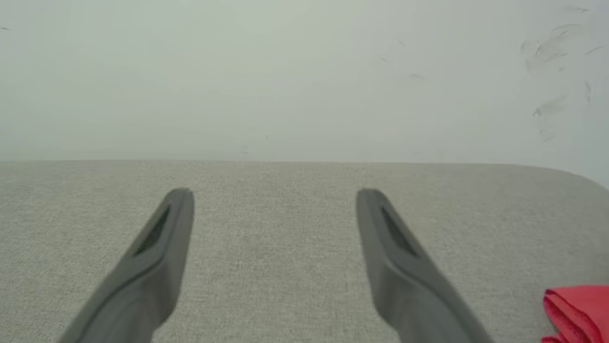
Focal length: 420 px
[request] Estimate depth: point (301, 133). (in cm) Tell me briefly.
[reply] Somewhere near 68.2cm.
[request] What's the camera's distance to point (372, 118) in cm? Tell me briefly.
[reply] Looks like 66.7cm.
[request] Determine whether point (544, 316) is located at a distance greater than 16cm from the camera. (Y/N)
[reply] Y
[request] Which would the camera see as farther away: point (570, 148) or point (199, 270)? Answer in a sentence.
[reply] Point (570, 148), it's more distant.
